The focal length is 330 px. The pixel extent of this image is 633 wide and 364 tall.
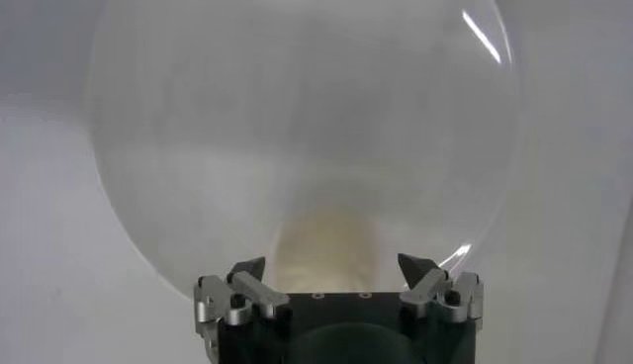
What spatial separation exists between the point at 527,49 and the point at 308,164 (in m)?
0.212

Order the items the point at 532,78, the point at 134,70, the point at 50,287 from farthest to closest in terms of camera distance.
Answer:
the point at 532,78 > the point at 50,287 > the point at 134,70

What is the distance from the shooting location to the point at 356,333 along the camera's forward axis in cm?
13.2

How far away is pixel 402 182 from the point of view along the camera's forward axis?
0.879 ft

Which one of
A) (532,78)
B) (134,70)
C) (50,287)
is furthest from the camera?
(532,78)

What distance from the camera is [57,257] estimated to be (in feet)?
0.763

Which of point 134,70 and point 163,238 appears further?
point 163,238

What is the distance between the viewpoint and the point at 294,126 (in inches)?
9.68

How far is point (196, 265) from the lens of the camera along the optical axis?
9.46 inches

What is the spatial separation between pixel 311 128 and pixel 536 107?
0.663ft

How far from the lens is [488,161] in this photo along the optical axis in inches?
10.78

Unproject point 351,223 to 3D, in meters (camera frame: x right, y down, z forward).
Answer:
(0.027, 0.028, 0.267)

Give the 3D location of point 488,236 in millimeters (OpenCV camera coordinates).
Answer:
(154, 44, 296)

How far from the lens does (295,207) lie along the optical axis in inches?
10.08

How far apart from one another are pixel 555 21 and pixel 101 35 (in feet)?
1.165

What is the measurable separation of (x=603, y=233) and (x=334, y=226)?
27.8 centimetres

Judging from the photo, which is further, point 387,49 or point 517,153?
point 517,153

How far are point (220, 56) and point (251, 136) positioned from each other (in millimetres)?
59

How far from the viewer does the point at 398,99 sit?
0.255 m

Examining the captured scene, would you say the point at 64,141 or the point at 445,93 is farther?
the point at 445,93

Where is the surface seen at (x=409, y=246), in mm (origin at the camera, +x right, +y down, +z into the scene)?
(78, 50, 279)

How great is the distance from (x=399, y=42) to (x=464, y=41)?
0.169 feet

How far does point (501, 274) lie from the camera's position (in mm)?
307
